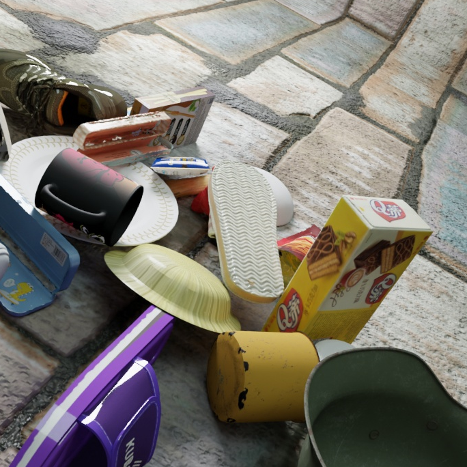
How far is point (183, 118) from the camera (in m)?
1.055
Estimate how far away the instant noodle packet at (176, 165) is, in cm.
97.4
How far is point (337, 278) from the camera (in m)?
0.740
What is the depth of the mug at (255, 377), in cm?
69.5
